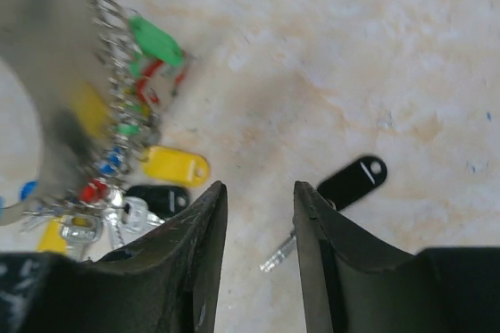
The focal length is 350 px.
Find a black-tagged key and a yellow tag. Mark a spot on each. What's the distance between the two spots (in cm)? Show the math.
Black-tagged key: pixel (363, 175), depth ~ 21.9 cm
Yellow tag: pixel (170, 164), depth ~ 23.8 cm
Gap in the image plane ~ 12.6 cm
Depth gap = 23.8 - 21.9 = 1.9 cm
Straight-line distance = sqrt(gap in the image plane**2 + depth gap**2) = sqrt(12.6**2 + 1.9**2) = 12.7 cm
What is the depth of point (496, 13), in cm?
22.6
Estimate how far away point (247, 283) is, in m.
0.218
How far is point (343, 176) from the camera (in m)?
0.221
